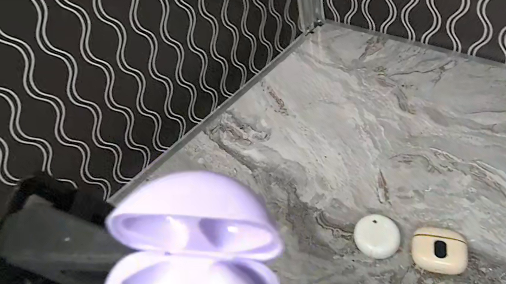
(1) Estimate the distance that separates the lid seen at (192, 212) and the beige case seen at (428, 234).
A: 704 mm B: 228 mm C: 130 mm D: 400 mm
Solution: D
(2) How far does the beige case seen at (428, 234) lie from the point of view of this shot?
A: 908 mm B: 430 mm
Solution: B
(3) What's the camera depth reading for the lid?
A: 184 mm B: 102 mm
Solution: B
